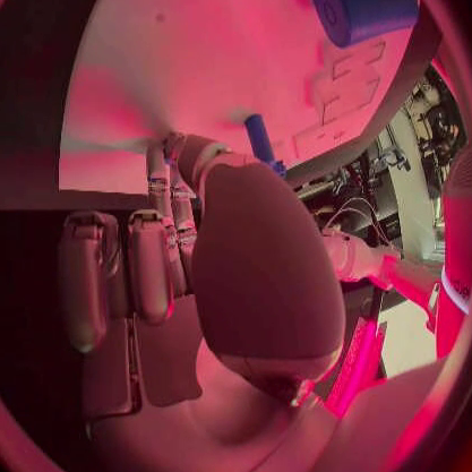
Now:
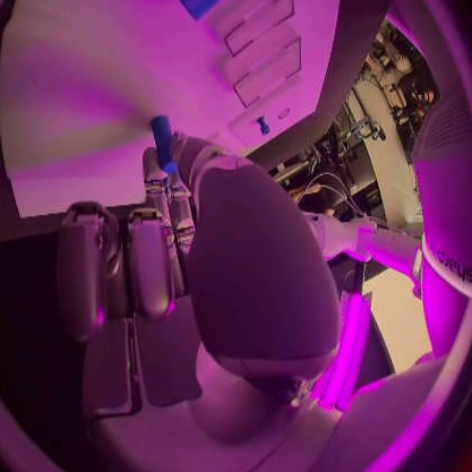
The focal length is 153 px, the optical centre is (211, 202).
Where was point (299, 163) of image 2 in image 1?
[324, 182]
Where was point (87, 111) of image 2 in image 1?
[188, 83]
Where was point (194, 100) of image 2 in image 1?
[281, 107]
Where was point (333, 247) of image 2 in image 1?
[360, 269]
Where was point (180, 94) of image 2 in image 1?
[274, 98]
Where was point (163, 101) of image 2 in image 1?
[259, 100]
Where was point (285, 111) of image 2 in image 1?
[340, 133]
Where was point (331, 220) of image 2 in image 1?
[360, 243]
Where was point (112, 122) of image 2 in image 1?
[205, 106]
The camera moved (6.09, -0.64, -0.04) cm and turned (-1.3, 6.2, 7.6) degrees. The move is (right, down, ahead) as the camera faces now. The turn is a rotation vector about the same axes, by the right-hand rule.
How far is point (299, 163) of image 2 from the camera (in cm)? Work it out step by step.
Match in image 1: (324, 182)
Lens distortion: too large to triangulate
Depth ≈ 149.1 cm
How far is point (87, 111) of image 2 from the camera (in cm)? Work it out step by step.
Match in image 1: (188, 83)
Lens distortion: too large to triangulate
Depth ≈ 8.6 cm
